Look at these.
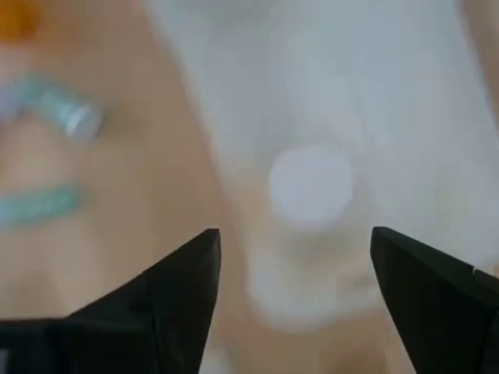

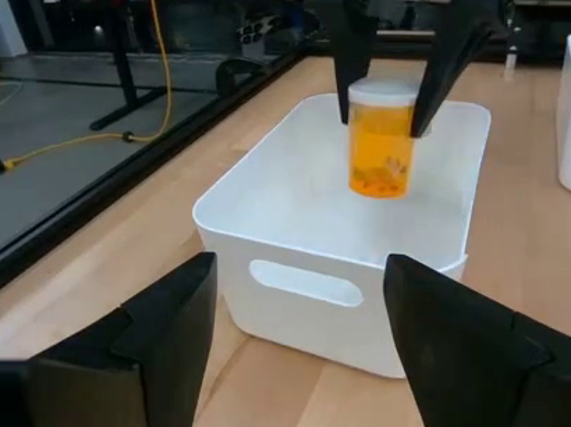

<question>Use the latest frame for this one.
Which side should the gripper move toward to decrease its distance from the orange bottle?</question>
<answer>Right.</answer>
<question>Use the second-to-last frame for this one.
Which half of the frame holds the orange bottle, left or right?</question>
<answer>Left.</answer>
